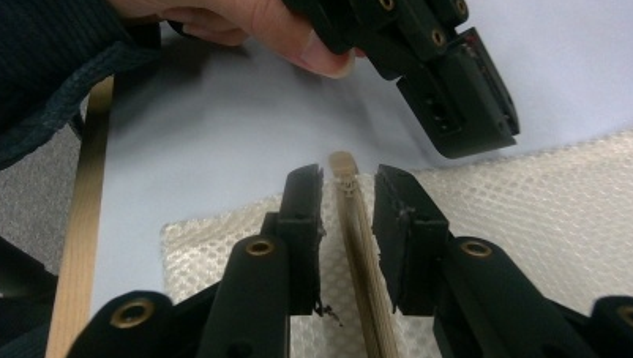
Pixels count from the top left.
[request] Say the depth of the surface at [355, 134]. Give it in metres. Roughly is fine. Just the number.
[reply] 0.16
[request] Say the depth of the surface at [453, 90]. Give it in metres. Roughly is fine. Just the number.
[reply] 0.11
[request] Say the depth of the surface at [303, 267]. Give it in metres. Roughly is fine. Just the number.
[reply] 0.07
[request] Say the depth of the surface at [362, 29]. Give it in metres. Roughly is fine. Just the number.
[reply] 0.10
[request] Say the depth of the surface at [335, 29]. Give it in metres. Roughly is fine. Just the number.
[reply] 0.10
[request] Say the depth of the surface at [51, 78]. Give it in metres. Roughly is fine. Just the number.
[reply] 0.13
